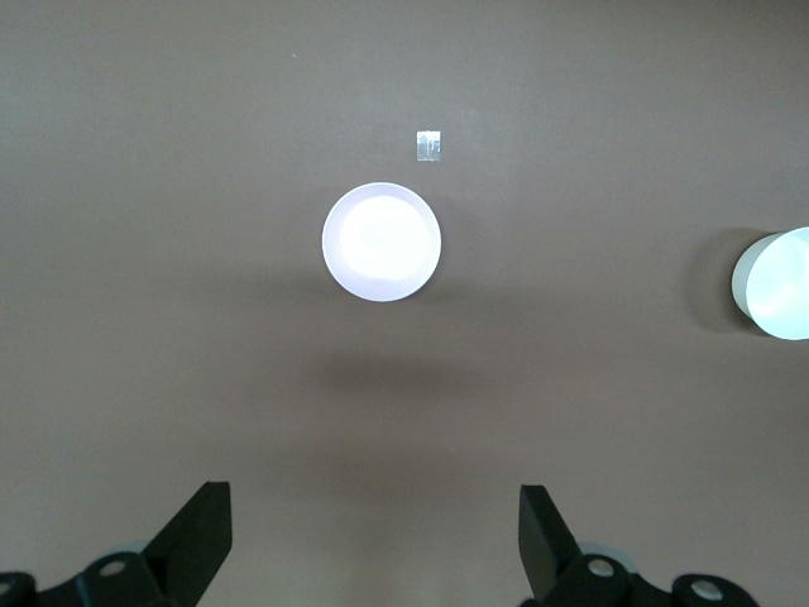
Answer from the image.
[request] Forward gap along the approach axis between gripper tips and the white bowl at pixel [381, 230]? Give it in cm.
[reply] 37.2 centimeters.
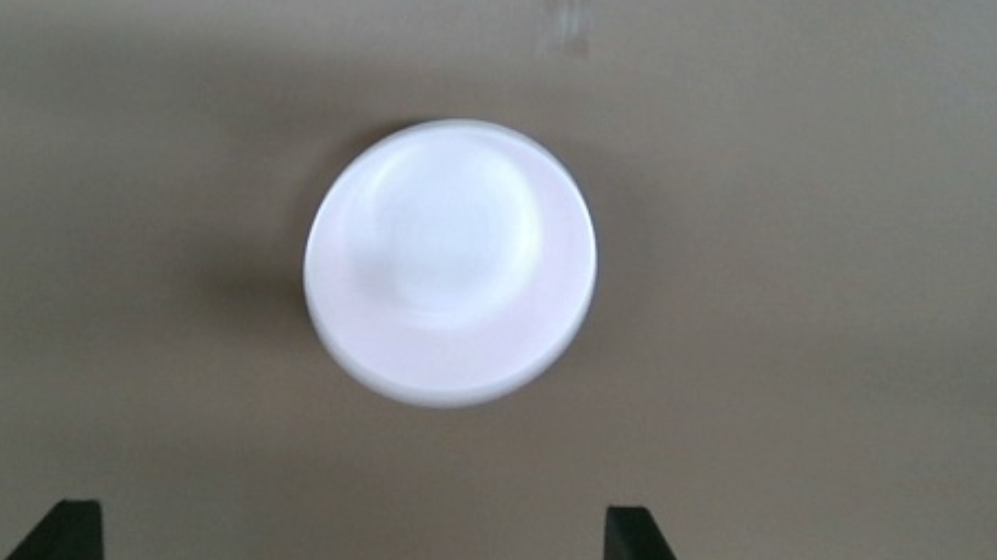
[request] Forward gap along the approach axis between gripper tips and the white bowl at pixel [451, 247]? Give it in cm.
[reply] 23.2 centimeters.
